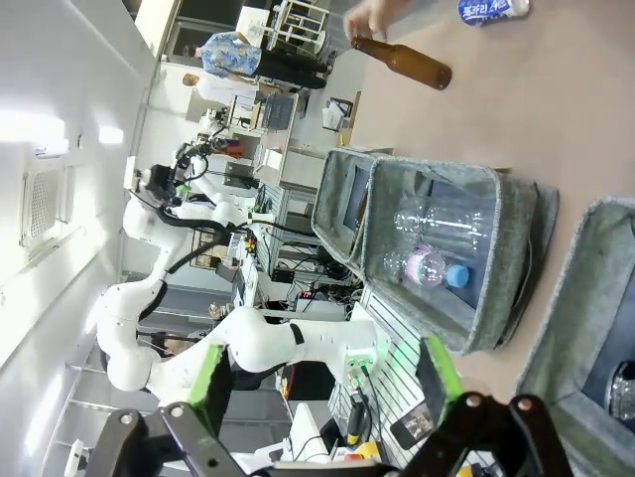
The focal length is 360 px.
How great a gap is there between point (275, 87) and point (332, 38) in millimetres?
1032

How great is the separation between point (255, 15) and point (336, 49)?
4.277 feet

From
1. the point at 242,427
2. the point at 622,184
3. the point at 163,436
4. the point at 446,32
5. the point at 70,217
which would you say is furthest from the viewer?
the point at 242,427

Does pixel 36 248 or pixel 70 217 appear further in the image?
pixel 70 217

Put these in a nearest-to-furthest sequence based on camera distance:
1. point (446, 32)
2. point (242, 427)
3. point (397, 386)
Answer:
point (446, 32)
point (397, 386)
point (242, 427)

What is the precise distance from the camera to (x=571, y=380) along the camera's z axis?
11.45 inches

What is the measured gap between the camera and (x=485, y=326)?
1.181 feet

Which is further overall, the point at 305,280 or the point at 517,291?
the point at 305,280

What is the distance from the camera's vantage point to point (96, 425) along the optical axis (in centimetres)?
260.3

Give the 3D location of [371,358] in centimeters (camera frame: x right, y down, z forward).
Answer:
(14.2, 30.4, 91.4)

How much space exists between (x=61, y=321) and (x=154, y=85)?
3858 mm

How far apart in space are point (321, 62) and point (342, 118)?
2.125m

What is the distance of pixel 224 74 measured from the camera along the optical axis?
382.9cm

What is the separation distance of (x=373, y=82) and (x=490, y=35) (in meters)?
0.439

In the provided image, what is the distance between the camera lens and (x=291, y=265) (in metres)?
2.460

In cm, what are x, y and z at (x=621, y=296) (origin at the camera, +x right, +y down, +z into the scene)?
(30.0, 5.2, 26.0)

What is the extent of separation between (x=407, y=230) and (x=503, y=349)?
284mm

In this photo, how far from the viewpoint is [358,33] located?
1.709 ft

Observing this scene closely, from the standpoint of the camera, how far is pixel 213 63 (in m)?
3.647

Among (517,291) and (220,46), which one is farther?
(220,46)

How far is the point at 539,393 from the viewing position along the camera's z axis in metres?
0.294

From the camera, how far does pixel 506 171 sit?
1.452 ft

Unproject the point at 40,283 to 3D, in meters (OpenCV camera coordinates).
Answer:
(-2.295, 0.326, 2.306)
